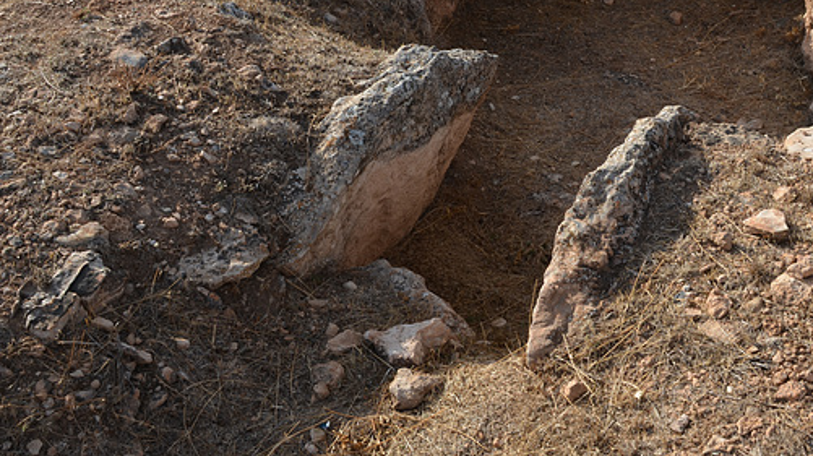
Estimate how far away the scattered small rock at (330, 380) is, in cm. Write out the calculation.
Edge pixels: (326, 362), (326, 398)
True size: about 14.8 cm
Size in the image = 398 - 362 = 36 px
Focal length: about 840 px
Depth = focal length * true size / size in the image = 840 * 14.8 / 36 = 345.3 cm
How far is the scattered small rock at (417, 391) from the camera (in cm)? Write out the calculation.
Edge pixels: (389, 384), (441, 384)
True size: about 20.8 cm
Size in the image = 441 - 389 = 52 px
Depth = focal length * true size / size in the image = 840 * 20.8 / 52 = 336.0 cm
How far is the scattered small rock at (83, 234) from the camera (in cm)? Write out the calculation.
Edge pixels: (60, 245), (106, 230)
True size: about 20.1 cm
Size in the image = sqrt((106 - 60)^2 + (245 - 230)^2) = 48 px
Depth = focal length * true size / size in the image = 840 * 20.1 / 48 = 351.8 cm
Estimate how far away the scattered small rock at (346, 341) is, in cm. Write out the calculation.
Edge pixels: (326, 350), (361, 334)
True size: about 16.7 cm
Size in the image = sqrt((361 - 326)^2 + (350 - 334)^2) = 38 px
Depth = focal length * true size / size in the image = 840 * 16.7 / 38 = 369.2 cm
